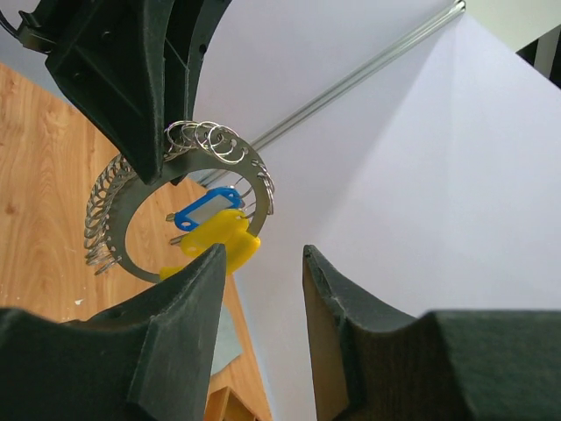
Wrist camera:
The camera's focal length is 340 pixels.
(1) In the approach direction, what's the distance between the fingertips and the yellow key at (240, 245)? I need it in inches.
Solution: about 1.0 inches
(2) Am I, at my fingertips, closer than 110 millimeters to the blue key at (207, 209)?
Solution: yes
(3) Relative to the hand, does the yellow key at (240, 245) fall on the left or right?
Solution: left
